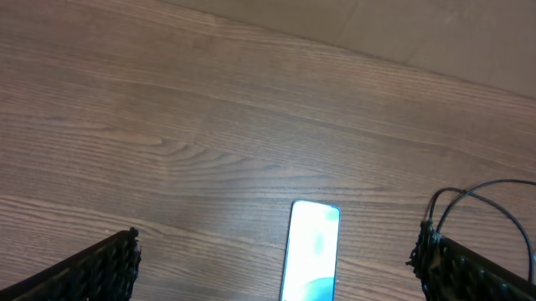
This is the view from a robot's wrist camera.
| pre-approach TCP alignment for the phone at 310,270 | 6.0 cm to the right; 25.4 cm down. |
